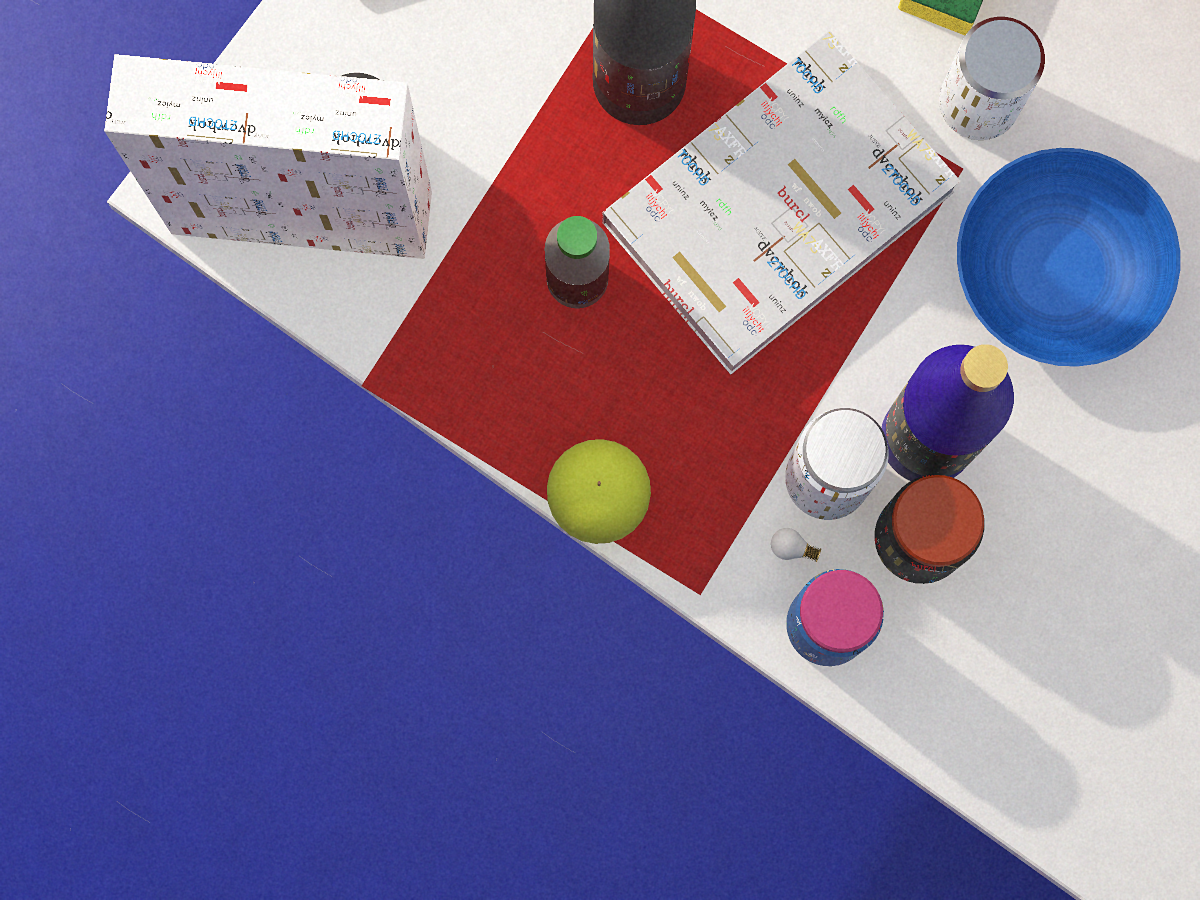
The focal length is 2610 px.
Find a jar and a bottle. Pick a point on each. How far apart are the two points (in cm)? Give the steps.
Jar: at (836, 463), depth ≈ 191.8 cm
Bottle: at (949, 411), depth ≈ 185.1 cm
Offset in the image plane ≈ 8.3 cm
Depth offset = 191.8 - 185.1 = 6.7 cm
Straight-line distance = √(offset in the image plane² + depth offset²) = √(8.3² + 6.7²) = 10.7 cm
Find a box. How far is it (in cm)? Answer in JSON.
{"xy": [273, 155], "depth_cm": 182.0}
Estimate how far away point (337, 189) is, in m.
1.90
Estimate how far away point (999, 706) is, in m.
2.04
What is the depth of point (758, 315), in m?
2.05
